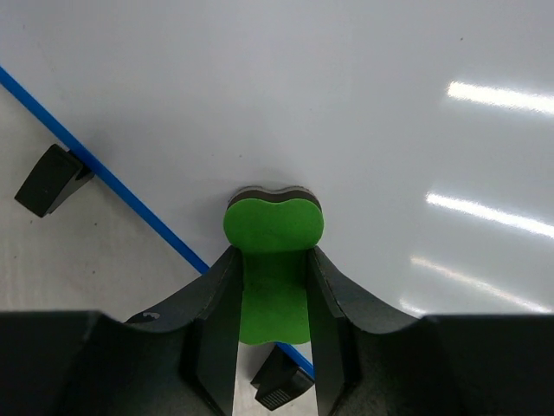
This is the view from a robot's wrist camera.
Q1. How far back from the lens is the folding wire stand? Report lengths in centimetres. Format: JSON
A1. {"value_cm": null}

Q2. green peanut-shaped eraser visible? Format: JSON
A2. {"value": true}

Q3. How far off is the point at (211, 204) from whoever took this picture? Report lengths in centimetres. Format: JSON
A3. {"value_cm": 14.1}

